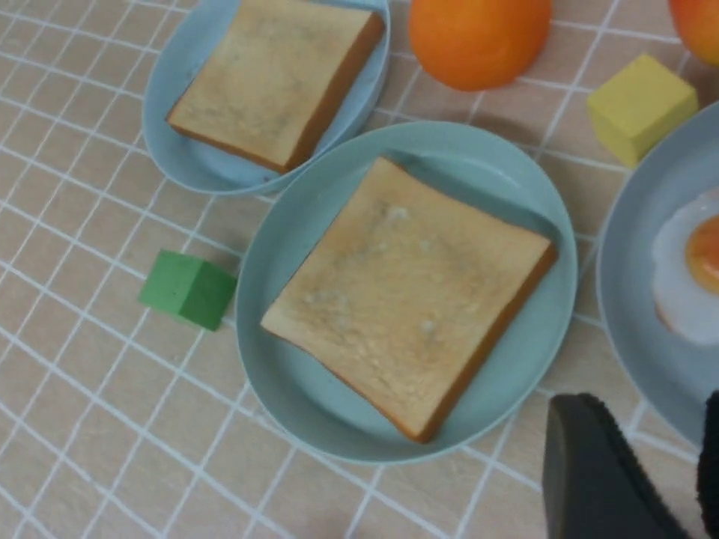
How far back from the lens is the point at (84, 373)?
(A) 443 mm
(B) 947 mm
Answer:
A
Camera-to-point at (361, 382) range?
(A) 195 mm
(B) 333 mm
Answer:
B
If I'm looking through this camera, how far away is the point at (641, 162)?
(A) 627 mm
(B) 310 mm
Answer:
B
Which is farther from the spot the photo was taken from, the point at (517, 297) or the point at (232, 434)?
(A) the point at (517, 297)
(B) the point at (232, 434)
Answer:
B
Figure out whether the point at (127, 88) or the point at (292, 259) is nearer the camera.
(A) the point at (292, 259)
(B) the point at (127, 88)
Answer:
A
